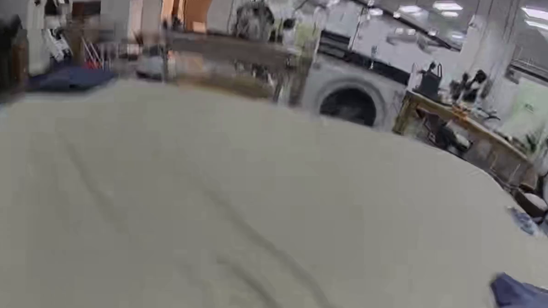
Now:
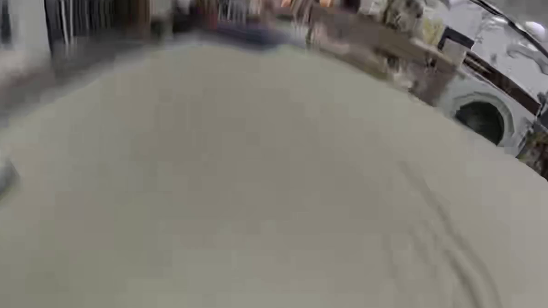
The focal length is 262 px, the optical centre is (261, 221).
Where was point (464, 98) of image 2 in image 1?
[326, 89]
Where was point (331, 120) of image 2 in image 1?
[128, 151]
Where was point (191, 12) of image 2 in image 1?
[66, 62]
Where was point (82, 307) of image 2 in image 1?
out of view
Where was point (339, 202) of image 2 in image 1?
[106, 241]
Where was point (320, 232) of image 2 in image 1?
[76, 281]
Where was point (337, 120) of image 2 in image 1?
[136, 148]
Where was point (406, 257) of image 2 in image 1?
[181, 287]
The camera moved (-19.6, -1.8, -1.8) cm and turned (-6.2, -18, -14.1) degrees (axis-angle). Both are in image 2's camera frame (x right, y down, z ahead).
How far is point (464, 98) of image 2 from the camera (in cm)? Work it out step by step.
Same point in image 1: (326, 89)
Lens distortion: too large to triangulate
Depth ≈ 107.1 cm
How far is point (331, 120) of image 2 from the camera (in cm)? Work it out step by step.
Same point in image 1: (128, 151)
Lens distortion: too large to triangulate
Depth ≈ 48.3 cm
